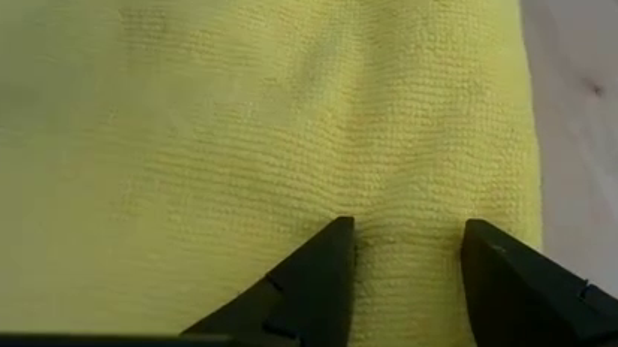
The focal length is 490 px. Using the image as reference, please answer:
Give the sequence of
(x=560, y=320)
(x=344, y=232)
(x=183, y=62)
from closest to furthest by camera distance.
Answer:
1. (x=560, y=320)
2. (x=344, y=232)
3. (x=183, y=62)

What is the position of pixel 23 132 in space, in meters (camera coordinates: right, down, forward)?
(-0.069, -0.010, 0.126)

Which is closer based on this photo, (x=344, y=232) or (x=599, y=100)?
(x=344, y=232)

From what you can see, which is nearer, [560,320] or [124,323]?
[560,320]

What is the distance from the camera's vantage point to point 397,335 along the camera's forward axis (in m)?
0.099

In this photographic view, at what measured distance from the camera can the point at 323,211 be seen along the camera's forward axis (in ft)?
0.366

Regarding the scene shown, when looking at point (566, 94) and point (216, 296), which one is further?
point (566, 94)

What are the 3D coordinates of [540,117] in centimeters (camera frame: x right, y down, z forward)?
(6.6, -1.6, 13.1)

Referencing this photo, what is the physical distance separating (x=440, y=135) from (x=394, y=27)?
37 millimetres

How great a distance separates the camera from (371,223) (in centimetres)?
10.8

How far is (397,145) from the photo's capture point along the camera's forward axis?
116 mm

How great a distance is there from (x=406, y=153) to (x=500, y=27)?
0.163ft

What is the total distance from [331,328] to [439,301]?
31mm

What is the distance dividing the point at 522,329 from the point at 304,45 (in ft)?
0.308

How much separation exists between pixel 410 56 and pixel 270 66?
0.038 meters

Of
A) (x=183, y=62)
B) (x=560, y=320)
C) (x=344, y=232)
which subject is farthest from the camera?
(x=183, y=62)

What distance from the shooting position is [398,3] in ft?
0.445

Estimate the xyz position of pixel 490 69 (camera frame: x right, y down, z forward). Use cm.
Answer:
(4.8, -2.7, 12.2)

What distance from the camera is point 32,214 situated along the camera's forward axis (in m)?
0.116

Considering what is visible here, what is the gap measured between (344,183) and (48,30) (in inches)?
3.70

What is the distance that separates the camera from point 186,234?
4.43 inches

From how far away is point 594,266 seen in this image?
109mm

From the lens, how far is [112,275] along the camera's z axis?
4.27 inches
